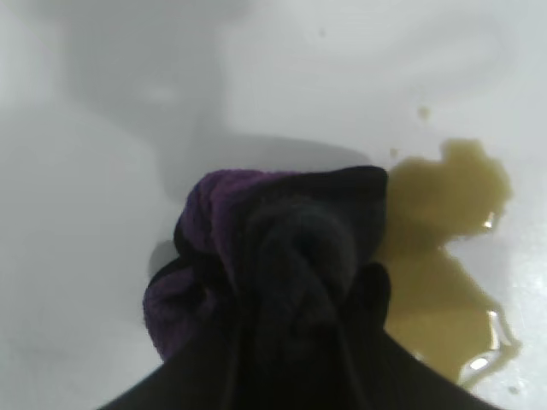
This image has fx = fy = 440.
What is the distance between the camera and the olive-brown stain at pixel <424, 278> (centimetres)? 12.7 centimetres.
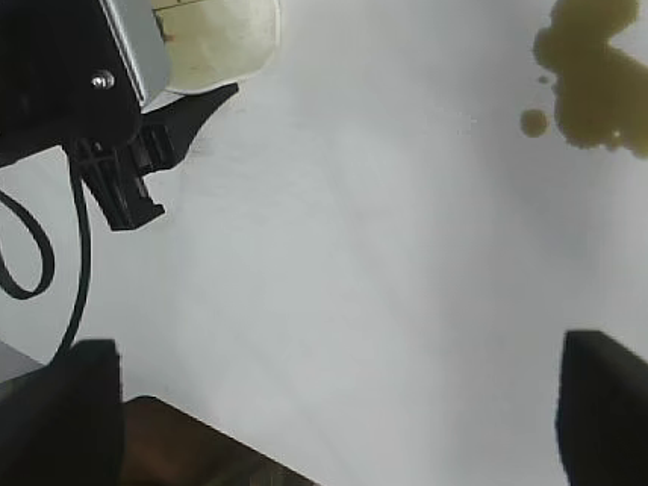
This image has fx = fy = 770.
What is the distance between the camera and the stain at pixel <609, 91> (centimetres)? 29.7 centimetres.
